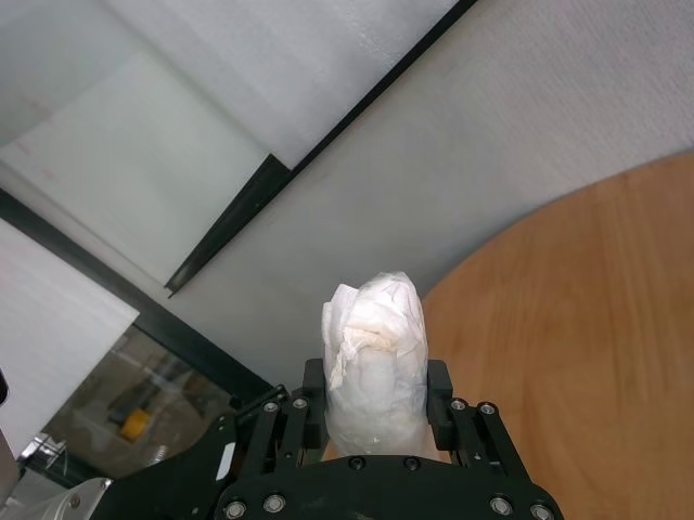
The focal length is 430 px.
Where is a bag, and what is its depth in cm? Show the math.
Position in the image: (374, 337)
Edges: (326, 375), (426, 364)
Size in the image = sqrt((426 - 326)**2 + (375 - 364)**2) = 101 px
Actual size ~ 3.6 cm
Depth = focal length * actual size / size in the image = 430 * 3.6 / 101 = 15.3 cm
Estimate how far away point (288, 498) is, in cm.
10.4
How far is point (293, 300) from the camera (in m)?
1.233
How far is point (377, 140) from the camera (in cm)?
59.6
